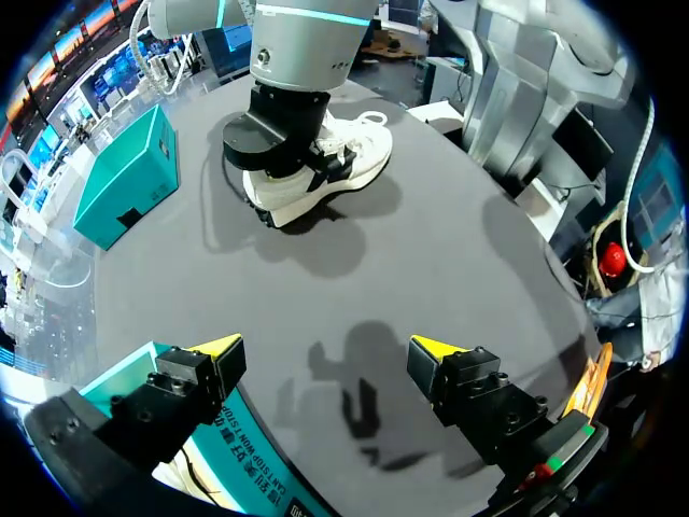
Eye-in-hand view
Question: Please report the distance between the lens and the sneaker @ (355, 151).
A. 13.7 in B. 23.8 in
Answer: A.

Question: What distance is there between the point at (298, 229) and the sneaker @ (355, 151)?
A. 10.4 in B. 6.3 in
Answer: B.

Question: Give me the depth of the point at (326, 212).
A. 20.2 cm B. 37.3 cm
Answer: B.

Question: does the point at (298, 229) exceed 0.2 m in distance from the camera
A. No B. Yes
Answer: B.

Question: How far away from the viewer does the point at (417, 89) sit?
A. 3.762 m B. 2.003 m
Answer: B.

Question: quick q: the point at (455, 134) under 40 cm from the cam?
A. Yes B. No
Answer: B.

